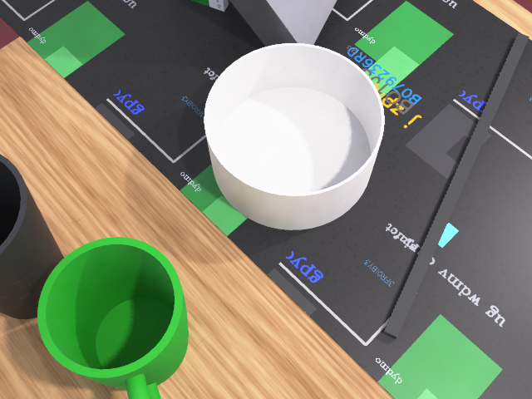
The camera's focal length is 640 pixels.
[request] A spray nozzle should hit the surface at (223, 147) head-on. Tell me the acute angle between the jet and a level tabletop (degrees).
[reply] 90 degrees.
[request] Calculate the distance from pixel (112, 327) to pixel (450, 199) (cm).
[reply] 23.0 cm.
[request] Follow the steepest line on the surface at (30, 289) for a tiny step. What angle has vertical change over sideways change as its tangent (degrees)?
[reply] 84 degrees.
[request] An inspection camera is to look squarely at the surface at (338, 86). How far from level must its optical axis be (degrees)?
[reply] 1 degree.
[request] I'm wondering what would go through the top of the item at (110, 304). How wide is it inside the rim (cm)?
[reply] 6.4 cm.
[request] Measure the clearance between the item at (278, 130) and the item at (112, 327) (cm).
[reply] 6.8 cm.
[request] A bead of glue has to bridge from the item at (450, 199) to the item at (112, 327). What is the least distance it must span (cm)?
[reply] 11.7 cm.
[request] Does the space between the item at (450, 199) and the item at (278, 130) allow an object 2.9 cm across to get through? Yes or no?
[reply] Yes.
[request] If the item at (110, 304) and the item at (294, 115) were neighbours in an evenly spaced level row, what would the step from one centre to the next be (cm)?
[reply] 15.8 cm.
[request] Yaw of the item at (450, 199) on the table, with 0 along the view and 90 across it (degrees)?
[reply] 29 degrees.
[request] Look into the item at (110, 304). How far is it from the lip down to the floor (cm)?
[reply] 7.5 cm.
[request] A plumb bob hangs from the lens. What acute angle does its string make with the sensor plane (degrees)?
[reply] 65 degrees.
